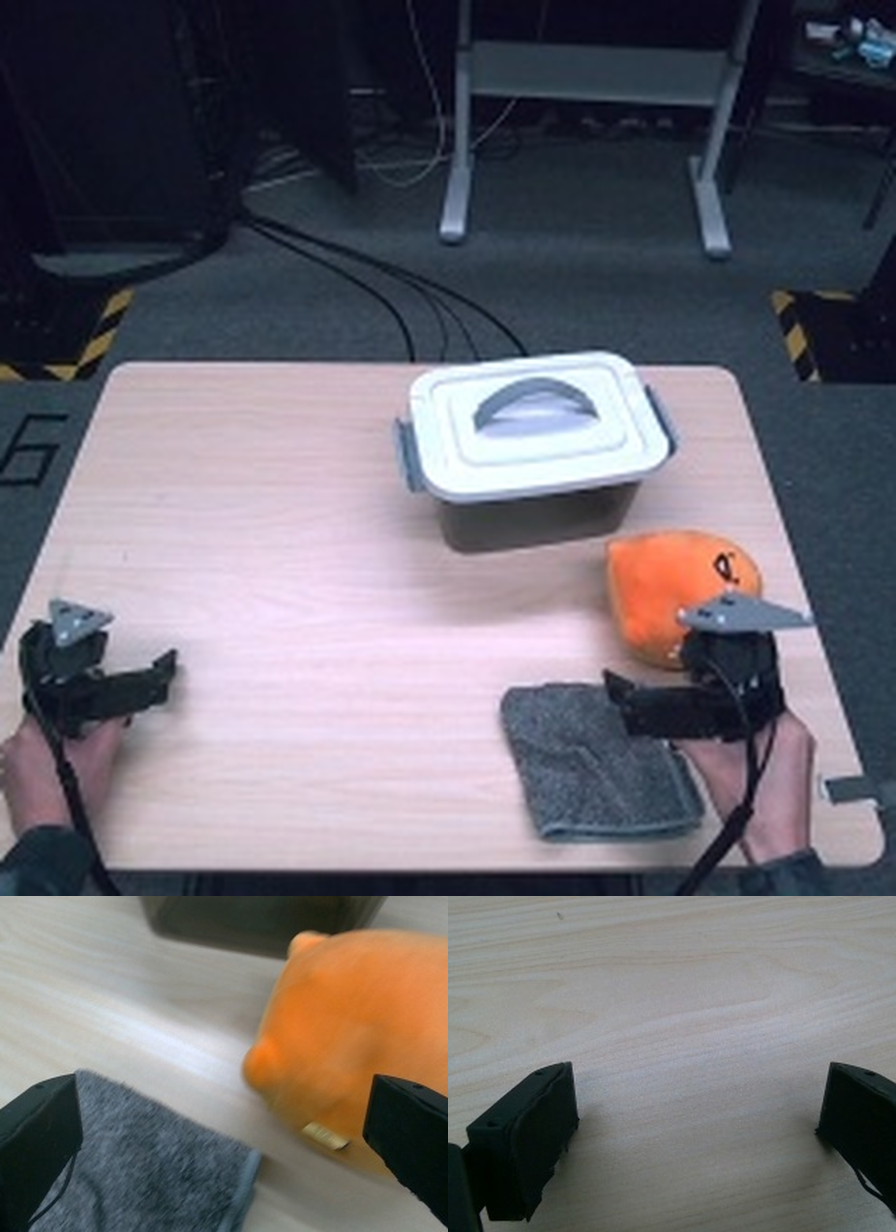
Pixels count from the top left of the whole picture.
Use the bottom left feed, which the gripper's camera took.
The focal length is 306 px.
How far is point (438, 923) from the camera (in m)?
0.289
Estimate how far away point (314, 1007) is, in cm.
14.2
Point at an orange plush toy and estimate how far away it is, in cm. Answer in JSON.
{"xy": [381, 1014], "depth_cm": 12.5}
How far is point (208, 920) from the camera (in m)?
0.308
